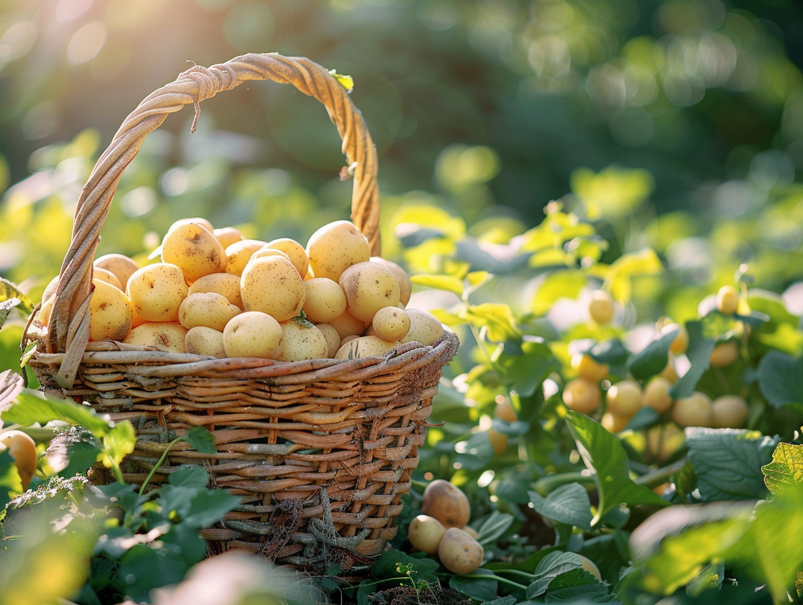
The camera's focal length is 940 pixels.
1. Depth reading at the wicker basket?
A. 50.3cm B. 35.7cm C. 70.9cm D. 99.9cm
C. 70.9cm
2. distance from the point at 76,302 to the wicker basket at 255,407?
A. 7.6cm B. 15.6cm C. 31.7cm
B. 15.6cm
3. the point at 732,314 vs the green leaf at 608,466, which is further away
A. the point at 732,314 B. the green leaf at 608,466
A. the point at 732,314
4. What distance separates the potato at 272,287 from the camera?
A. 74.6cm B. 35.9cm
A. 74.6cm
5. How much distance separates the camera from the basket handle at 148,120?
A. 126.9cm B. 222.0cm C. 72.6cm
C. 72.6cm
